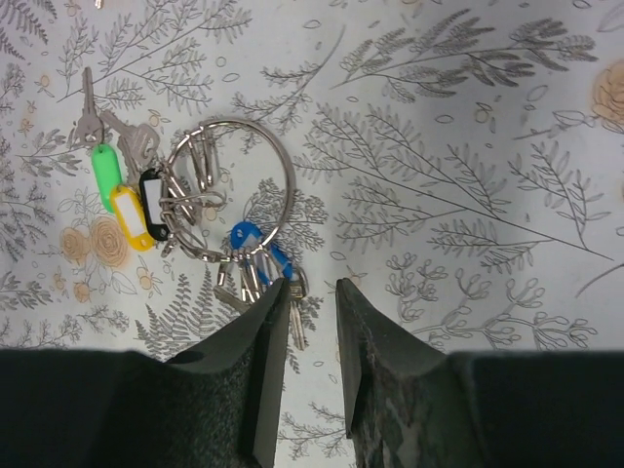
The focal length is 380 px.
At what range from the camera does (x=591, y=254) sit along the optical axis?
0.556 ft

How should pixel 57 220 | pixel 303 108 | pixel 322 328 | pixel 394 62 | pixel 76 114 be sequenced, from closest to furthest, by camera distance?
pixel 394 62 < pixel 303 108 < pixel 322 328 < pixel 76 114 < pixel 57 220

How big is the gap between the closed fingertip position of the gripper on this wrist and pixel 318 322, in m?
0.085

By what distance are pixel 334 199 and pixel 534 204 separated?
0.320ft

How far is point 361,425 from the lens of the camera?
3.31 inches

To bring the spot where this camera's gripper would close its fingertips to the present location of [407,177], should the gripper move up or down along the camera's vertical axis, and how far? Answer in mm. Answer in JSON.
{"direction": "up", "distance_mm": 49}

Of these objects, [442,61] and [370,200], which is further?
[370,200]

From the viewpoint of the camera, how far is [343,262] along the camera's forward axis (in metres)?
0.215

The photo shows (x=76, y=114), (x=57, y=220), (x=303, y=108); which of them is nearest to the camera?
(x=303, y=108)

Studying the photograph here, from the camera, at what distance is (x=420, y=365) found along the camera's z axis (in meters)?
0.069

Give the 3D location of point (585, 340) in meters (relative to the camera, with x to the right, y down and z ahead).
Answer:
(0.126, 0.048, 0.176)

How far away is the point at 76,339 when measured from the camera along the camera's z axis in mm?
320

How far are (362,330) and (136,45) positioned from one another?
0.246 meters

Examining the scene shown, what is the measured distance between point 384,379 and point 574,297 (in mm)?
162

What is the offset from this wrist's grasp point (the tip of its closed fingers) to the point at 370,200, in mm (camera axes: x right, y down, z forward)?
(30, -39, 54)

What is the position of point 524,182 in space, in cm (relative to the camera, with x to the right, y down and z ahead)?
(9.6, -2.6, 17.4)

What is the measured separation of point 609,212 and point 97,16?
31.7 cm

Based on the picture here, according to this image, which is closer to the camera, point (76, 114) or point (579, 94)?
point (579, 94)

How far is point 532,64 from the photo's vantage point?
0.541ft

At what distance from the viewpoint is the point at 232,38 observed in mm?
217

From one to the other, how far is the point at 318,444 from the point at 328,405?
0.031 m

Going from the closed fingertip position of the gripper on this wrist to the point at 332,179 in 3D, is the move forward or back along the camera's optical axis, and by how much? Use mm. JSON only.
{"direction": "forward", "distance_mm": 60}

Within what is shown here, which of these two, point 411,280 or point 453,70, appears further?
point 411,280

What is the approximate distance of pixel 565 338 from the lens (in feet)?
0.588

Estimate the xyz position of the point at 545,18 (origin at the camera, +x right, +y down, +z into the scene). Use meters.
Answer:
(0.098, -0.094, 0.160)

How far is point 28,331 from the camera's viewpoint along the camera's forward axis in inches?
13.58

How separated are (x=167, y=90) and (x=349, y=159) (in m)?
0.129
